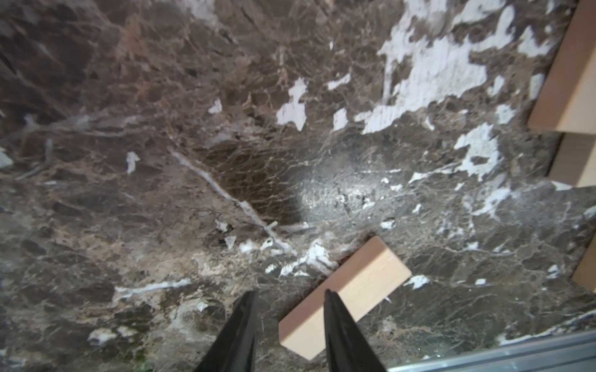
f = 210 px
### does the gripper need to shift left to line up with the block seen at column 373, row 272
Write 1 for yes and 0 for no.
0

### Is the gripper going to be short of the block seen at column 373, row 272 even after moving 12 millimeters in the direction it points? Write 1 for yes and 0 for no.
1

